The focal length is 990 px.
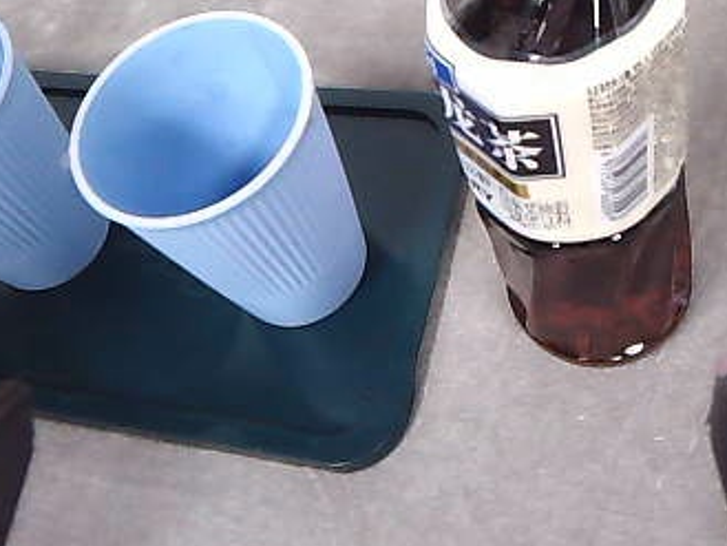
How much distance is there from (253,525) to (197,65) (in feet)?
0.540

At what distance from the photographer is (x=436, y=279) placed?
1.260 ft

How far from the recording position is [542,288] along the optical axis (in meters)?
0.311

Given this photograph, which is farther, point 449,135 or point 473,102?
point 449,135

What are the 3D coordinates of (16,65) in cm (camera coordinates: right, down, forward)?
(-12.5, -7.5, 35.4)

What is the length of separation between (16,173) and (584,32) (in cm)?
23.4

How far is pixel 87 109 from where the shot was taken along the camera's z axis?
1.076 feet

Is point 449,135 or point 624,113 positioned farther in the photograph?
point 449,135

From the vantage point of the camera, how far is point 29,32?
51.1 cm

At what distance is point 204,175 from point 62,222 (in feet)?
0.209

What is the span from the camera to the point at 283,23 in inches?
18.43

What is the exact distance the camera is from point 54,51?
1.638 ft

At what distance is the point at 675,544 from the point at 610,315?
7.6 centimetres

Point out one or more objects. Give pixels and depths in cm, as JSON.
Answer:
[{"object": "dark bottle", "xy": [564, 120], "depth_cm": 22.1}]

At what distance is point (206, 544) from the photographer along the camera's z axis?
0.368 meters

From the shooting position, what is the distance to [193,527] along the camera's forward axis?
0.372 metres

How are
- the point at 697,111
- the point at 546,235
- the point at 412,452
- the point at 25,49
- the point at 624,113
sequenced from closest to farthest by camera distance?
the point at 624,113
the point at 546,235
the point at 412,452
the point at 697,111
the point at 25,49

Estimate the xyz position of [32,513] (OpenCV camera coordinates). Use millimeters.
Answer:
(-125, 90, 391)
